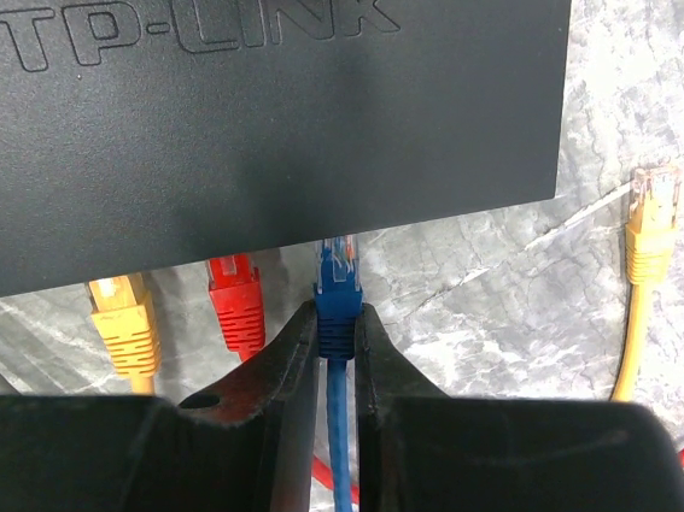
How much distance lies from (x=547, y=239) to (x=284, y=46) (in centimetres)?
10.9

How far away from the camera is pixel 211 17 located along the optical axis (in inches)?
3.61

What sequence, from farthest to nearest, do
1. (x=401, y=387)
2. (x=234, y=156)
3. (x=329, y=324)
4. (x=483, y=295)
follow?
(x=483, y=295) > (x=329, y=324) > (x=234, y=156) > (x=401, y=387)

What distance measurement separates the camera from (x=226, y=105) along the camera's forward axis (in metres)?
0.099

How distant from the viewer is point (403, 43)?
0.101 metres

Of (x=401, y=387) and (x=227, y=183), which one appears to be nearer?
(x=401, y=387)

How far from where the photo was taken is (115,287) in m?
0.118

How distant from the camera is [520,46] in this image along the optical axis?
0.345 feet

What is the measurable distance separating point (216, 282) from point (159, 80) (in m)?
0.053

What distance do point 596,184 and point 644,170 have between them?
0.019m

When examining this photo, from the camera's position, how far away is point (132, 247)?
10.7cm

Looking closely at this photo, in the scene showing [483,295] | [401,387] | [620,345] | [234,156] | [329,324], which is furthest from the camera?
[620,345]

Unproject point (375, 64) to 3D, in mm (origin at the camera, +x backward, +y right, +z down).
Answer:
(-101, 7, -41)

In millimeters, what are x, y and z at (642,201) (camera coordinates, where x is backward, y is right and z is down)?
(-156, 101, -18)

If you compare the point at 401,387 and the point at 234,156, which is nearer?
the point at 401,387

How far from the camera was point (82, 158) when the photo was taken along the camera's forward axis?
97 mm

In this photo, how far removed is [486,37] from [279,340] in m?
0.082

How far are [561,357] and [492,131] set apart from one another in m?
0.111

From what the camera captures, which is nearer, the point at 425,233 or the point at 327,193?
the point at 327,193

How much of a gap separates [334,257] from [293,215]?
24 millimetres

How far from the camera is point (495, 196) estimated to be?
0.392 feet

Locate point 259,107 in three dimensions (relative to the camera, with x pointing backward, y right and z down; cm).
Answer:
(-10.0, -1.7, -3.1)

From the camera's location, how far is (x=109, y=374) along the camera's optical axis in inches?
5.75
